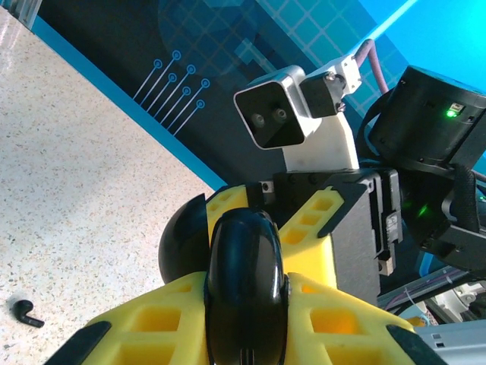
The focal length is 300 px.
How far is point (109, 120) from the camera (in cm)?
51.5
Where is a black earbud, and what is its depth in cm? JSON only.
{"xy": [24, 306], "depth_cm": 26.8}
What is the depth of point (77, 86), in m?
0.510
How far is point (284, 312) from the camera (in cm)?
7.3
